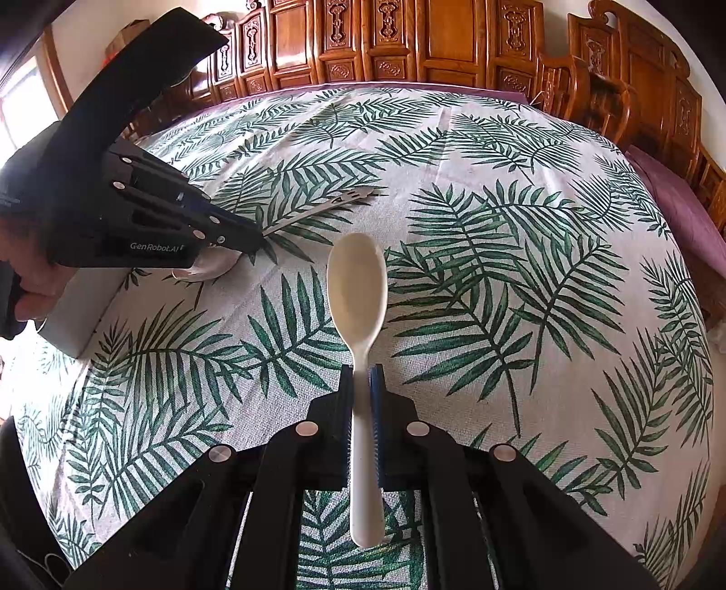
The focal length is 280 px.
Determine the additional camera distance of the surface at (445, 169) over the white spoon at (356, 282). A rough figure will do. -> Approx. 0.07 m.
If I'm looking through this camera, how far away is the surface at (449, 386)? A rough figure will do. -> Approx. 0.12 m.
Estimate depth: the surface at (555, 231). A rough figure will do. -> Approx. 0.17 m.
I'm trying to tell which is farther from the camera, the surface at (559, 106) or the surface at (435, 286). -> The surface at (559, 106).
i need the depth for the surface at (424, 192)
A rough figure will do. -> Approx. 0.20 m.
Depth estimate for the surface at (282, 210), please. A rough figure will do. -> Approx. 0.21 m.
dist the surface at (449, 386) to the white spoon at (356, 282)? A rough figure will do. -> Approx. 0.07 m.
